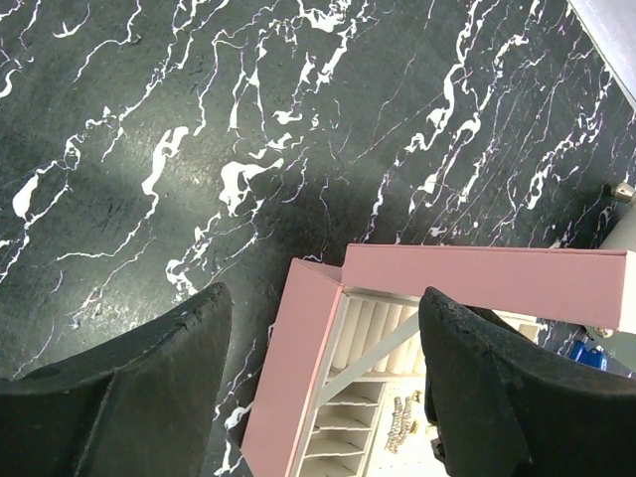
(1) I'm checking: the point at 387,364 further than 50 cm from the camera? Reply YES or NO.
Solution: NO
(2) Let me know the depth of the point at 101,27.
Solution: Its depth is about 26 cm.
(3) So how far away from us is the point at 398,278 in this picture?
Solution: It's about 23 cm away.
(4) How much larger is the depth of the point at 584,163 than that of the point at 333,95?
Solution: I'd say 17 cm.
(5) what's the real distance the point at 495,451 to the point at 364,152
Solution: Roughly 31 cm in a straight line.
(6) Is the point at 495,451 out past 4.7 cm from the camera? Reply YES or NO.
Solution: YES
(7) The point at 364,152 — depth?
Solution: Roughly 36 cm from the viewpoint.
